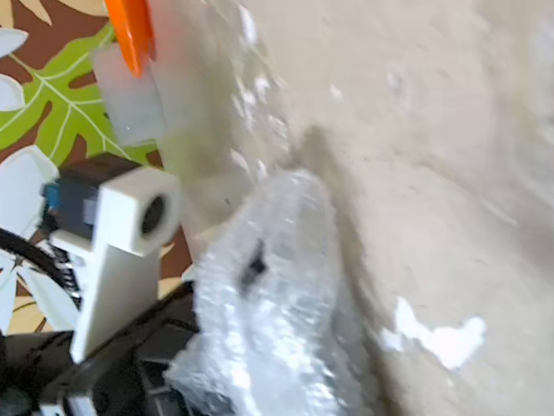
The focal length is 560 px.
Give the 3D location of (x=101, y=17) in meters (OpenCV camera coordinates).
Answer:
(-0.223, -0.240, 0.788)

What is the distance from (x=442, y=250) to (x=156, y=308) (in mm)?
216

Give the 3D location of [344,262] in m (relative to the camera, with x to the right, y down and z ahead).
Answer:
(0.025, 0.017, 0.201)

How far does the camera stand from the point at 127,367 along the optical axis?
28.8cm

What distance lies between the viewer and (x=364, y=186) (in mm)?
163

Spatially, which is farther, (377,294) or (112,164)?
(112,164)

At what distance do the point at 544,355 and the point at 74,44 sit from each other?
77.9 centimetres

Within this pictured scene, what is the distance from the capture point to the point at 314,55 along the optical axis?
0.541 ft

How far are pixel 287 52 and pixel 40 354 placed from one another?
0.23 meters

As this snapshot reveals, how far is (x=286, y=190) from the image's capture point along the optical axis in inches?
7.85

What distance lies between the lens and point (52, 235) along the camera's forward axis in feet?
0.97

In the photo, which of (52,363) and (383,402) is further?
(52,363)

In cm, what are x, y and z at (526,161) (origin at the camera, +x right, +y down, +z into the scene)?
(4.3, -0.7, 9.1)

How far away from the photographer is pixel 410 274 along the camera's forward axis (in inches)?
6.01

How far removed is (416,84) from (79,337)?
23.2cm

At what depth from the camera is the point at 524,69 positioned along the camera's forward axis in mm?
84

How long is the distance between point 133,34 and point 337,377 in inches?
13.93

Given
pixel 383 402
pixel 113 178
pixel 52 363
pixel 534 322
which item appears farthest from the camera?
pixel 52 363

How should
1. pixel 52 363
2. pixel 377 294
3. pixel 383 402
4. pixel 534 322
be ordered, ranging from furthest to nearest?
pixel 52 363 > pixel 383 402 > pixel 377 294 > pixel 534 322

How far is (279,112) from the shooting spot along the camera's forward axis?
0.712ft

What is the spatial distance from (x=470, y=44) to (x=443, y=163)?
29mm

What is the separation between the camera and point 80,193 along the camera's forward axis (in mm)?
283

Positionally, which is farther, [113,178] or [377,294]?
[113,178]
